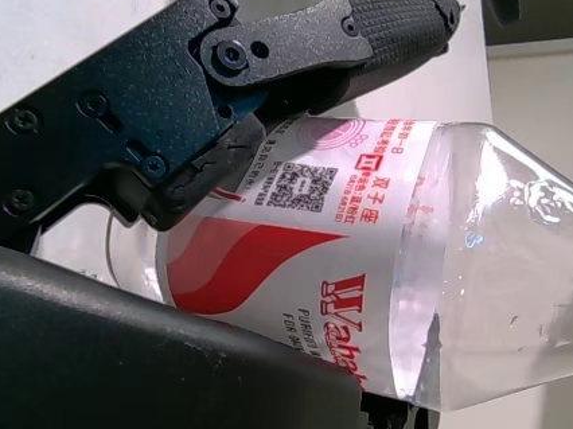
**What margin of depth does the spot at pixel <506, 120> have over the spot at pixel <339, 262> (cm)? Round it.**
87

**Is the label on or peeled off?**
The label is still wrapped around the bottle.

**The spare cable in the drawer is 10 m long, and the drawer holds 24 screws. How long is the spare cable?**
10 m

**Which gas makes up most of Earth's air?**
Nitrogen

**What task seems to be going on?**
The gripper seems to be grasping a plastic bottle.

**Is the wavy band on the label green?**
Red

